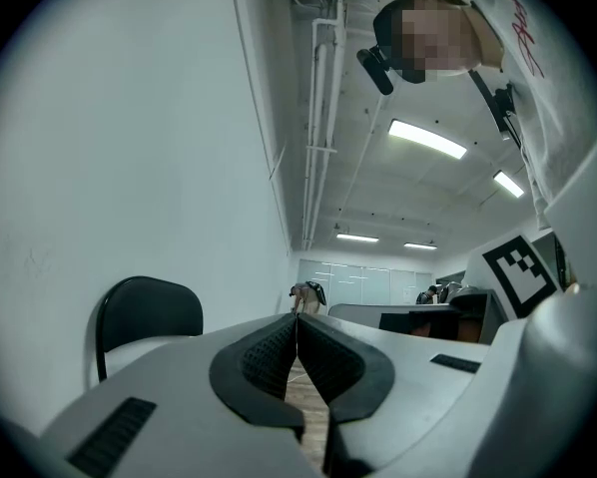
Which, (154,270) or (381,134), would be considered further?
(381,134)

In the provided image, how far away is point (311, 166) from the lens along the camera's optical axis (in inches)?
70.55

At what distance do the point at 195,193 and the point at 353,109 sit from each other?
2150 millimetres

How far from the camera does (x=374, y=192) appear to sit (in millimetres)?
2708

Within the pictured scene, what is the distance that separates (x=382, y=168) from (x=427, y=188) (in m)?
1.035

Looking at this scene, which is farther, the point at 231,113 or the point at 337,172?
the point at 337,172

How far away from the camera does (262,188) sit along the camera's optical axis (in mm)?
1199

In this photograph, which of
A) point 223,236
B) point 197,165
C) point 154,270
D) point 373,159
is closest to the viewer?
point 154,270

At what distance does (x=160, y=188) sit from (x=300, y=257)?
389.9 centimetres

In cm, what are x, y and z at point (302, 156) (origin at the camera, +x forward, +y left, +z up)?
(210.9, -7.4, 124.8)

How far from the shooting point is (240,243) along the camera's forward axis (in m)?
0.931

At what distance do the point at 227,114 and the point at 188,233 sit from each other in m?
0.575

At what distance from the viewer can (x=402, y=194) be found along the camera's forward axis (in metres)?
2.568

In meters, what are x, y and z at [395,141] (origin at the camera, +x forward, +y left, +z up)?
(1.757, -1.409, 1.412)

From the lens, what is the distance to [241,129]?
700mm

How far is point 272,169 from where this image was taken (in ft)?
4.427

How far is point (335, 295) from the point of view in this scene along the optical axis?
3770mm

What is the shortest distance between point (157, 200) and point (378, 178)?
9.629 feet

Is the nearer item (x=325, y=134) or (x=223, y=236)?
(x=223, y=236)

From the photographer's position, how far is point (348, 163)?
230.1 cm

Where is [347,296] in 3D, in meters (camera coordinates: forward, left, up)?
(3.753, -1.316, -1.530)

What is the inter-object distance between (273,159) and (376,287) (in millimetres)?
3979

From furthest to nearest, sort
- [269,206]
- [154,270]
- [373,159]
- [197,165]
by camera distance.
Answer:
[373,159], [269,206], [197,165], [154,270]
